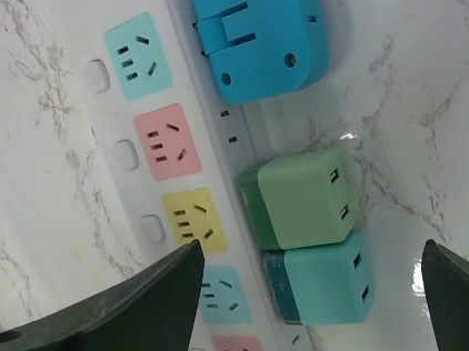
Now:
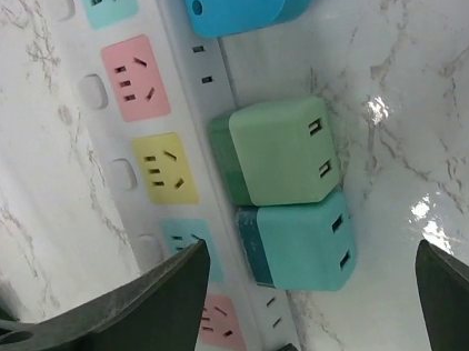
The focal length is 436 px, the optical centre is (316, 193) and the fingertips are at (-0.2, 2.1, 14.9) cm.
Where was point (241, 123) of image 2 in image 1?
[268, 176]
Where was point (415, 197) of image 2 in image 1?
[404, 229]
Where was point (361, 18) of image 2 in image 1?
[354, 77]
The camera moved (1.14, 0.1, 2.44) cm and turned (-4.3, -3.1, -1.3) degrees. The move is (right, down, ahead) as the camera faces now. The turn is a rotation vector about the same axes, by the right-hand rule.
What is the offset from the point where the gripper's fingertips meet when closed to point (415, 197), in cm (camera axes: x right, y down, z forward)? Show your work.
In image 1: (404, 229)
Lens distortion: small
With the camera's turn undone = (404, 229) rotated by (4.3, 3.1, 1.3) degrees = (428, 199)
Disparity in x = 428 - 415 = 13 px
Pixels from centre = 428 - 316 = 112 px
Depth = (focal length * move right - pixels from centre * move ahead) / disparity = (436 * 1.14 - 112 * 2.44) / 13 = (497.04 - 273.28) / 13 = 223.76 / 13 = 17.2 cm
Right of the camera = (x - centre x) * depth / focal length = (415 - 316) * 17.2 / 436 = 3.9 cm
Down from the camera = (y - centre y) * depth / focal length = (197 - 193) * 17.2 / 436 = 0.2 cm
Offset = (right, down, depth) - fingertips = (3.9, 0.2, 17.2) - (-0.2, 2.1, 14.9) = (4.1, -1.9, 2.3) cm
Between the fingers? no
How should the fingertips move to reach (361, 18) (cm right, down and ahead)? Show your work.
In image 1: (354, 77)
Lens distortion: small, but the point shifts too little to triangulate reliably
Depth: about 16.5 cm
Right of the camera = (x - centre x) * depth / focal length = (361 - 316) * 16.5 / 436 = 1.7 cm
Down from the camera = (y - centre y) * depth / focal length = (18 - 193) * 16.5 / 436 = -6.6 cm
Offset = (right, down, depth) - fingertips = (1.7, -6.6, 16.5) - (-0.2, 2.1, 14.9) = (1.9, -8.7, 1.6) cm
Between the fingers? no
